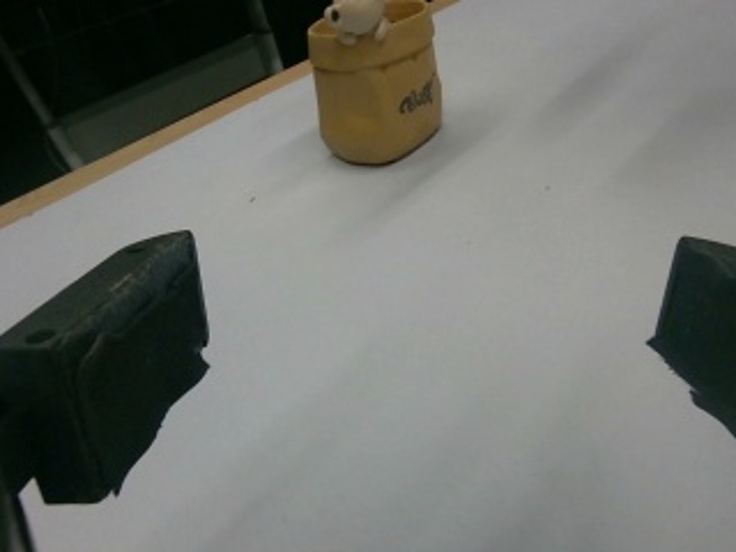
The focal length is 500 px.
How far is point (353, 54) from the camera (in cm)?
27.5
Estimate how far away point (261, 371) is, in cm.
20.6
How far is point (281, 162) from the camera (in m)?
0.348
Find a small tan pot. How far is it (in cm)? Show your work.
Location: (376, 79)
Opposite edges: (370, 34), (389, 161)
Size in pixels = √((389 - 370)² + (161 - 34)²) = 128 px
Physical size ≈ 7.3 cm
Depth = focal length × physical size / size in pixels = 500 × 7.3 / 128 = 28.5 cm
